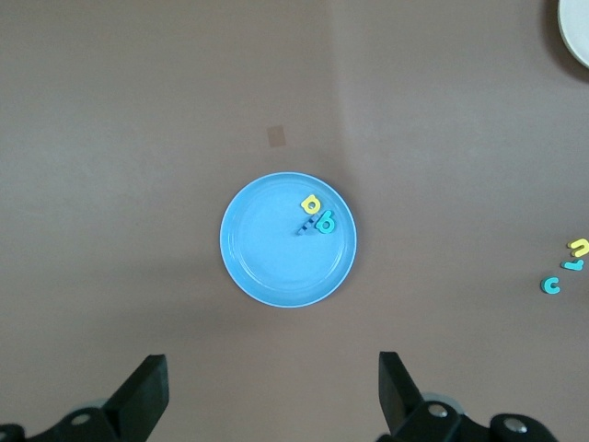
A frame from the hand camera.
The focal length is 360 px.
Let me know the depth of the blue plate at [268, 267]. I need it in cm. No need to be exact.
54 centimeters
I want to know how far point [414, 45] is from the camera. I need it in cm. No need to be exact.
51 centimeters
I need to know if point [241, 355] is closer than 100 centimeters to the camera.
yes
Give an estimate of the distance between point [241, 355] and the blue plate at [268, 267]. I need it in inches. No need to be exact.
6 inches
